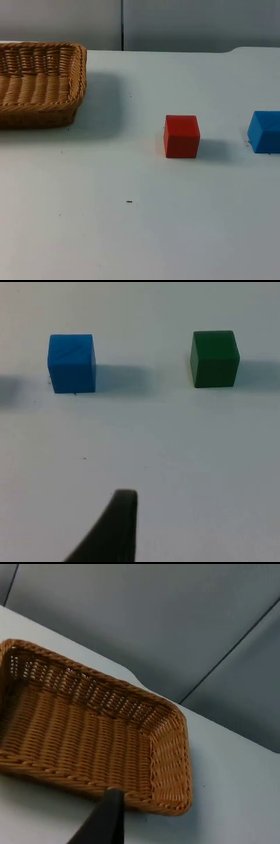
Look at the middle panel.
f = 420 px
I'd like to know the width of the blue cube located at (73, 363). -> Approximately 2.1 inches.
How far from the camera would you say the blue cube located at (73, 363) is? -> Close to 18.6 inches.
